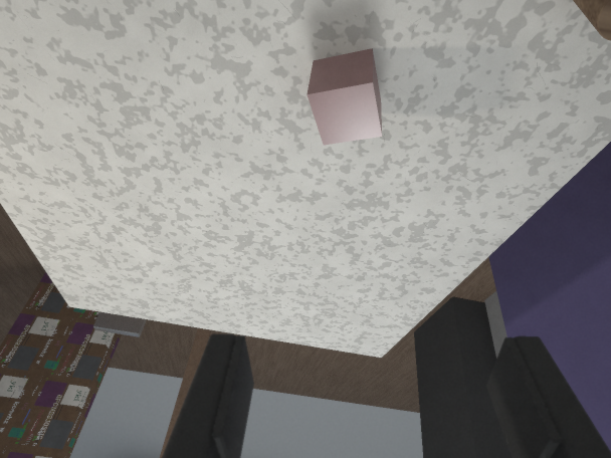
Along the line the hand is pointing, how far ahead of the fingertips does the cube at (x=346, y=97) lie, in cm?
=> That'd be 18.9 centimeters.
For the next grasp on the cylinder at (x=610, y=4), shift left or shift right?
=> It's right for the cylinder at (x=610, y=4).
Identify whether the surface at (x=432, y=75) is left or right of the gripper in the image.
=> Confirmed: right.
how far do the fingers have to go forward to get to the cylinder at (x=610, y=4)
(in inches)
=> Still 6.2 inches.
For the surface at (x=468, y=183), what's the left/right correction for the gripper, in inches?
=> Just about 4.7 inches right.
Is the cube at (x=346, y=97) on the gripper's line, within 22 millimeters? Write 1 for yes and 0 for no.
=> 1
